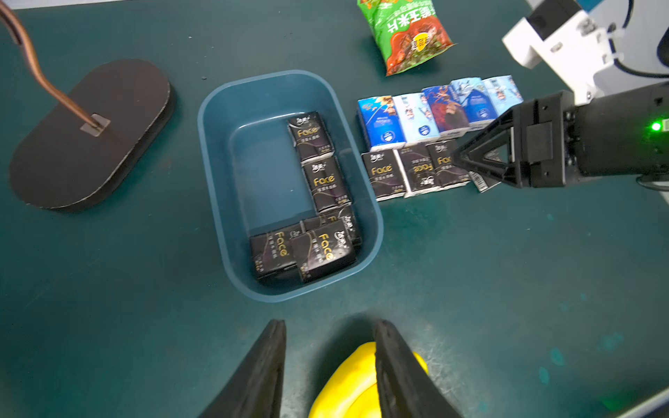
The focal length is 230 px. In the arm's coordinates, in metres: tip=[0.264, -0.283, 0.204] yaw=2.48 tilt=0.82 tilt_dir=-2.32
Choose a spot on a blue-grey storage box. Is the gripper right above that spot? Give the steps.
Blue-grey storage box: pixel (217, 181)
Going straight down, the gripper lands at: (315, 307)
Error right in the picture ≈ -0.110 m
Error up in the picture ≈ 0.120 m
Picture right, in the arm's axes = (cos(yaw), sin(yaw)) = (cos(2.48), sin(2.48)) = (-0.789, 0.614)
Picture up, in the arm's axes = (-sin(yaw), cos(yaw)) = (-0.614, -0.789)
Move = error right × picture right + error up × picture up = -0.110 × (-0.789, 0.614) + 0.120 × (-0.614, -0.789) = (0.013, -0.162) m
Target = tip + move = (0.264, -0.283) + (0.013, -0.162) = (0.277, -0.445) m
Length of the move = √(0.013² + (-0.162)²) = 0.163 m
Lined up (within 0.02 m)? 0.163 ≥ 0.02, so no
